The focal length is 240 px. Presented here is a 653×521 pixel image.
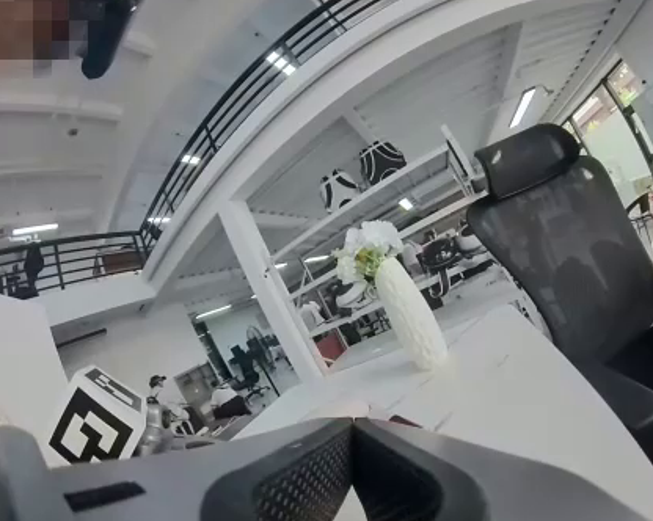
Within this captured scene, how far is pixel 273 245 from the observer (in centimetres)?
471.9

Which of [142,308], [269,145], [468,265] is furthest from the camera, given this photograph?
[142,308]

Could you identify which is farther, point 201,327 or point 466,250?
point 201,327

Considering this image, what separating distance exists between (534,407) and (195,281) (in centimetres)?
493.8

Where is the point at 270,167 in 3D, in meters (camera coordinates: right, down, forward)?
(-0.539, -0.899, 2.262)

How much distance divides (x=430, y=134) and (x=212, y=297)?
17.480 ft

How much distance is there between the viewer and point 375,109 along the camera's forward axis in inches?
93.01

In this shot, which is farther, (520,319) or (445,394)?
(520,319)

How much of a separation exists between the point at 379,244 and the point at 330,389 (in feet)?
1.197

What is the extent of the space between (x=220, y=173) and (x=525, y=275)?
105.14 inches

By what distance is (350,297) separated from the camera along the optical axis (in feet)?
6.494

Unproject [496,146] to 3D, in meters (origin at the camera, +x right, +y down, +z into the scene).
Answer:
(0.462, -0.341, 0.551)

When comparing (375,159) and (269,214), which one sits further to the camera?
(269,214)

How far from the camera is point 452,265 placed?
5.101ft

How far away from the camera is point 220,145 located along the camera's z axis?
9.400 feet

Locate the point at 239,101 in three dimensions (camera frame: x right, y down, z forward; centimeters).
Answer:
(-106.3, -191.9, 261.6)

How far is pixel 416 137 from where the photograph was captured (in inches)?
123.54

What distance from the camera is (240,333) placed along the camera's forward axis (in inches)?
210.05

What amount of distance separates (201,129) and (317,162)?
1567 mm

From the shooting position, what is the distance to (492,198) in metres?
0.560

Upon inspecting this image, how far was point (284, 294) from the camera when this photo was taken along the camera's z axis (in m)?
2.365

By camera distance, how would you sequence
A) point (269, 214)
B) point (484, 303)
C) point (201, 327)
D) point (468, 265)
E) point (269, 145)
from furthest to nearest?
point (201, 327)
point (269, 214)
point (269, 145)
point (484, 303)
point (468, 265)

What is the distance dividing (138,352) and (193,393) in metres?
1.371
